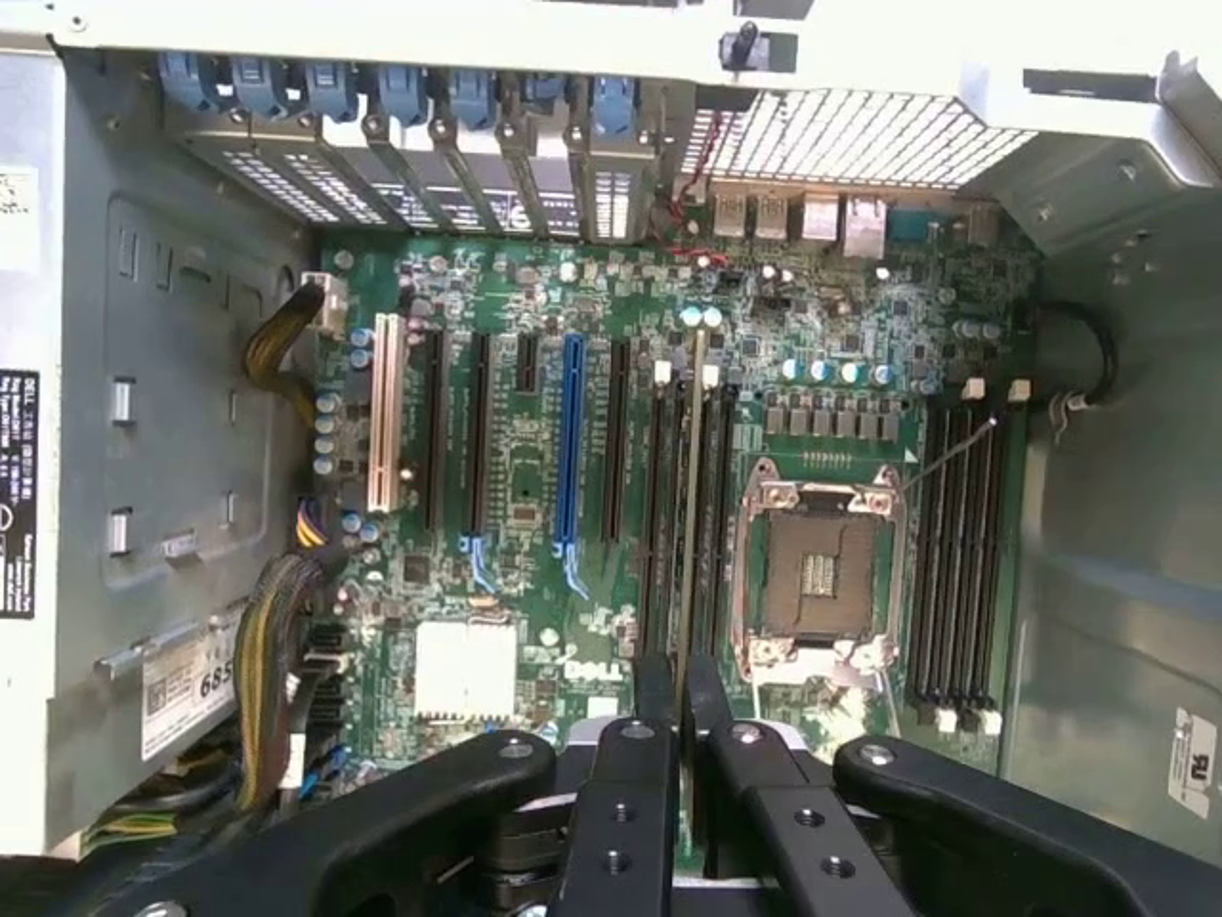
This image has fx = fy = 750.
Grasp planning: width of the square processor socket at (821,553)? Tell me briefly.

Roughly 0.048 m.

